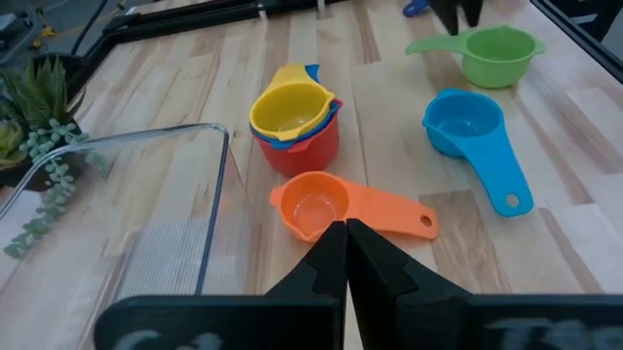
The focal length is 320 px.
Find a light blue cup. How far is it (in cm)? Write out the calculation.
Pixel: (463, 118)
Opposite edges: (437, 96), (530, 192)
Size in the image = √((530 − 437)² + (192 − 96)²) = 134 px
Actual size ≈ 12.0 cm
Depth = focal length × actual size ÷ size in the image = 320 × 12.0 ÷ 134 = 28.7 cm
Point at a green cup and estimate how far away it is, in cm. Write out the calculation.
Pixel: (498, 49)
Opposite edges: (472, 30), (480, 85)
Size in the image = √((480 − 472)² + (85 − 30)²) = 56 px
Actual size ≈ 6.2 cm
Depth = focal length × actual size ÷ size in the image = 320 × 6.2 ÷ 56 = 35.4 cm
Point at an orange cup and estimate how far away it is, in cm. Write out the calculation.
Pixel: (316, 199)
Opposite edges: (276, 207), (420, 203)
Size in the image = √((420 − 276)² + (207 − 203)²) = 144 px
Actual size ≈ 11.7 cm
Depth = focal length × actual size ÷ size in the image = 320 × 11.7 ÷ 144 = 26.0 cm
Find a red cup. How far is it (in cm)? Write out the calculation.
Pixel: (310, 155)
Opposite edges: (266, 159), (338, 137)
Size in the image = √((338 − 266)² + (159 − 137)²) = 75 px
Actual size ≈ 7.0 cm
Depth = focal length × actual size ÷ size in the image = 320 × 7.0 ÷ 75 = 29.9 cm
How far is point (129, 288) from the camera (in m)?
0.27
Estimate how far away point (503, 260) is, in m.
0.23
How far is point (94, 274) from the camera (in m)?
0.28
